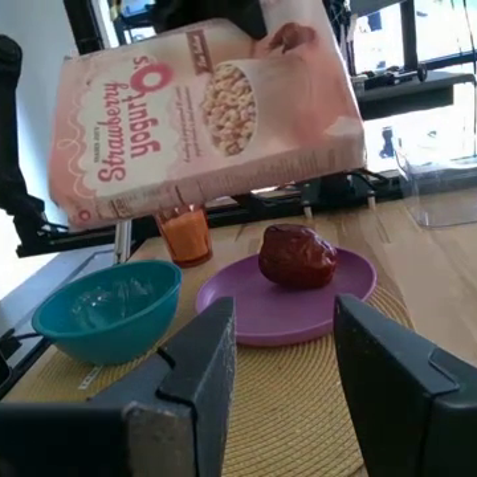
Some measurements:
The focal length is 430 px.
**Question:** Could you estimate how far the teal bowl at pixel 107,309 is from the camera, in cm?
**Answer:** 49.3 cm

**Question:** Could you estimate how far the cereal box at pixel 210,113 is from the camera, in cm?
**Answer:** 38.5 cm

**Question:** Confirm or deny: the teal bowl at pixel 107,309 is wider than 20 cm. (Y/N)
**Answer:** N

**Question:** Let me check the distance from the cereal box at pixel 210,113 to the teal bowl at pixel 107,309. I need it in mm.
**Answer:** 254 mm

